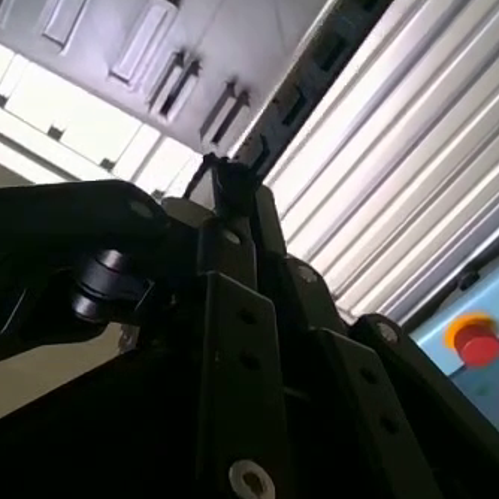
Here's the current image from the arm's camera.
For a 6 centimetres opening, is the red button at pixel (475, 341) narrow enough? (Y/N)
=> Y
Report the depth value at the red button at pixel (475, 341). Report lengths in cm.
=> 40.2 centimetres from the camera.
